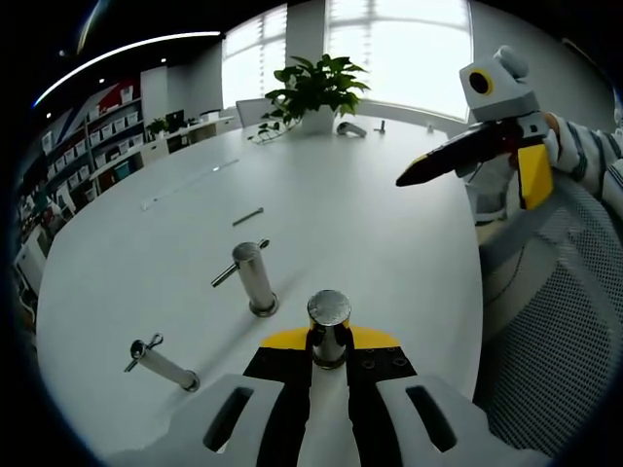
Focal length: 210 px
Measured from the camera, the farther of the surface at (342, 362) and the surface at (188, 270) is the surface at (188, 270).
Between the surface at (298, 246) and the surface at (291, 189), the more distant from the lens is the surface at (291, 189).
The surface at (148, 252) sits 214 mm from the camera.
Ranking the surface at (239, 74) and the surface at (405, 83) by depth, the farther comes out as the surface at (239, 74).
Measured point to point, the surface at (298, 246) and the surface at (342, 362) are 139 mm apart.
